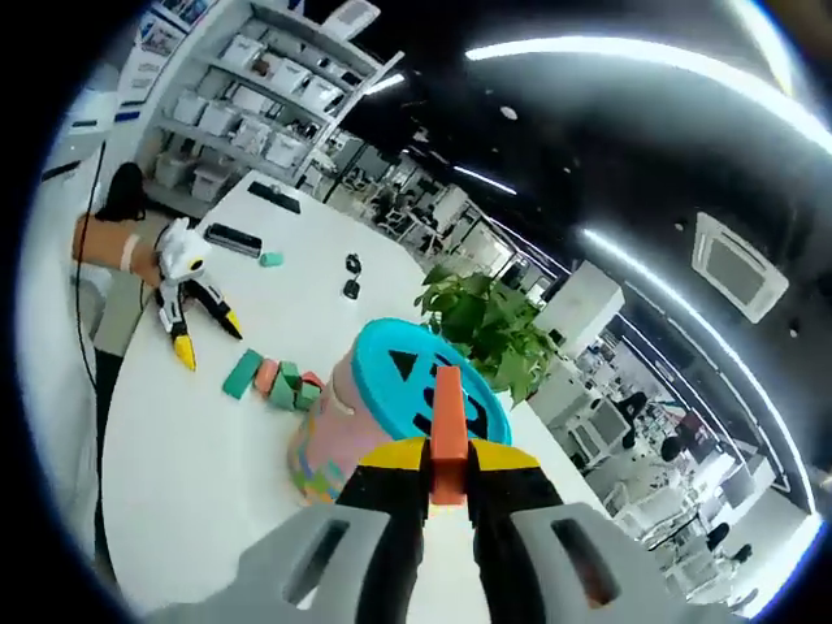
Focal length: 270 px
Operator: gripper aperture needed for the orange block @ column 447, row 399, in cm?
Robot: 1.5 centimetres.
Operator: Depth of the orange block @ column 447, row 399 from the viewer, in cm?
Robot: 13.3 centimetres.
